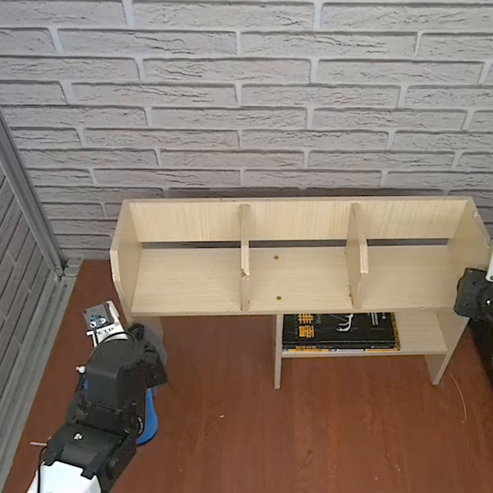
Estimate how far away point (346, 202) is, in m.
0.827
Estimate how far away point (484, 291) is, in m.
0.683
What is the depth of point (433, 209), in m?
0.840
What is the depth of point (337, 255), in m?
0.895
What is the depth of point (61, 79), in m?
0.916
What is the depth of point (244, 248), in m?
0.757
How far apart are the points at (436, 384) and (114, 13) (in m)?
0.893
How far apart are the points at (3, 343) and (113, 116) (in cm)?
51.4
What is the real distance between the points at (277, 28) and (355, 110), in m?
0.213
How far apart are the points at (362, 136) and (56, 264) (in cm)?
79.4
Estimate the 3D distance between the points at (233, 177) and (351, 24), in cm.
37.7
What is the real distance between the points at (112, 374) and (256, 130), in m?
0.634
